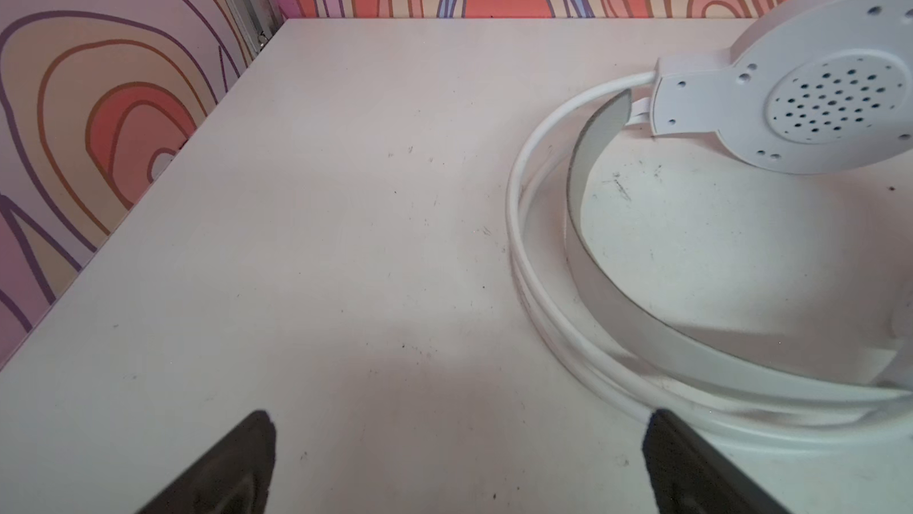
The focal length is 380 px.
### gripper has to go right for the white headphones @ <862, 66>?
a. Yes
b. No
a. Yes

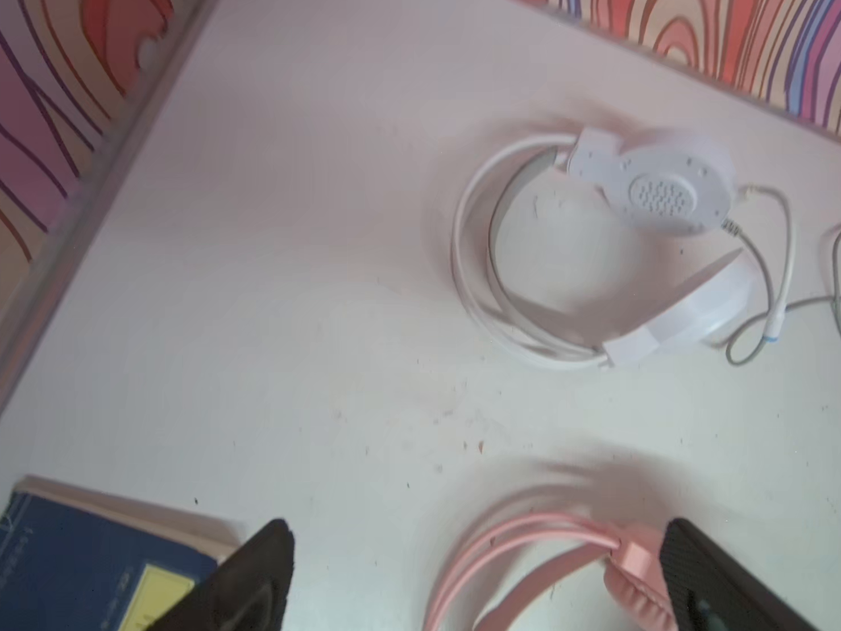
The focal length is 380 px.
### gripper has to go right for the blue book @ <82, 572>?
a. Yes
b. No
b. No

